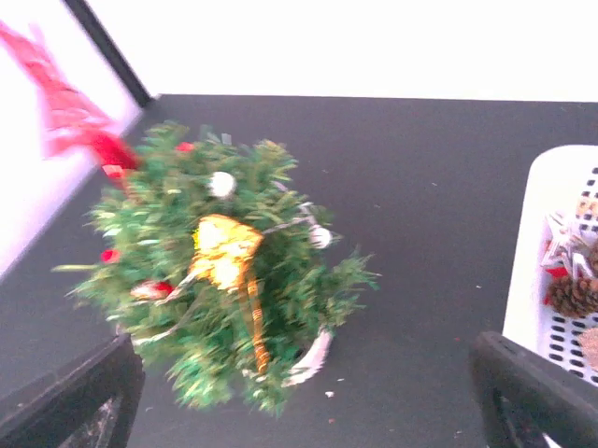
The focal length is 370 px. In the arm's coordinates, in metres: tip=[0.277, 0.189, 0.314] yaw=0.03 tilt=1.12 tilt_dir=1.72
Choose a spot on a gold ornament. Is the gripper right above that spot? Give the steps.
Gold ornament: at (225, 252)
Spot straight below the gripper: below the picture
Error right in the picture ≈ -0.055 m
Error up in the picture ≈ 0.073 m
Picture right, in the arm's axes = (cos(yaw), sin(yaw)) = (cos(0.03), sin(0.03)) = (1.000, 0.030)
Picture up, in the arm's axes = (-sin(yaw), cos(yaw)) = (-0.030, 1.000)
Move = error right × picture right + error up × picture up = -0.055 × (1.000, 0.030) + 0.073 × (-0.030, 1.000) = (-0.057, 0.071) m
Goal = tip + move = (0.277, 0.189) + (-0.057, 0.071) = (0.220, 0.260) m
Distance to move = √((-0.057)² + 0.071²) = 0.091 m
Lined up (within 0.02 m)? 0.091 ≥ 0.02, so no
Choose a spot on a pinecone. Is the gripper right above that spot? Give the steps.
Pinecone: at (573, 295)
Spot straight below the gripper: below the picture
Error right in the picture ≈ 0.190 m
Error up in the picture ≈ 0.124 m
Picture right, in the arm's axes = (cos(yaw), sin(yaw)) = (cos(0.03), sin(0.03)) = (1.000, 0.030)
Picture up, in the arm's axes = (-sin(yaw), cos(yaw)) = (-0.030, 1.000)
Move = error right × picture right + error up × picture up = 0.190 × (1.000, 0.030) + 0.124 × (-0.030, 1.000) = (0.186, 0.130) m
Goal = tip + move = (0.277, 0.189) + (0.186, 0.130) = (0.463, 0.319) m
Distance to move = √(0.186² + 0.130²) = 0.227 m
Lined up (within 0.02 m)? 0.227 ≥ 0.02, so no
